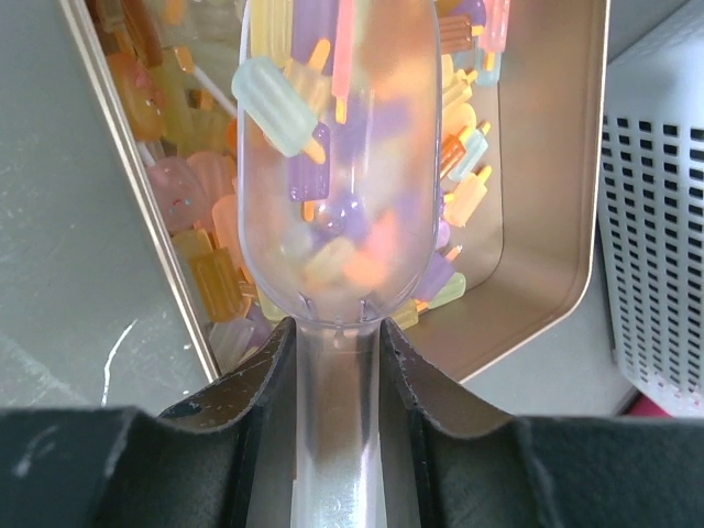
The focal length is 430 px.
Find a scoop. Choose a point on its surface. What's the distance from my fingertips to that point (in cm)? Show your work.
Where the fingertips would meet: pixel (341, 326), depth ~ 14.9 cm
Scoop: pixel (341, 259), depth ~ 13.5 cm
Ahead = object depth - fingertip depth = 13.5 - 14.9 = -1.4 cm
Right of the fingertips ~ 0.0 cm
Down from the fingertips ~ -2.3 cm
Distance = sqrt(ahead**2 + right**2 + down**2) = sqrt((-1.4)**2 + 0.0**2 + (-2.3)**2) = 2.7 cm
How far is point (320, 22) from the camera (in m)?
0.124
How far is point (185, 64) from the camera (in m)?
0.134
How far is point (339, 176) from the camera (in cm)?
13.4
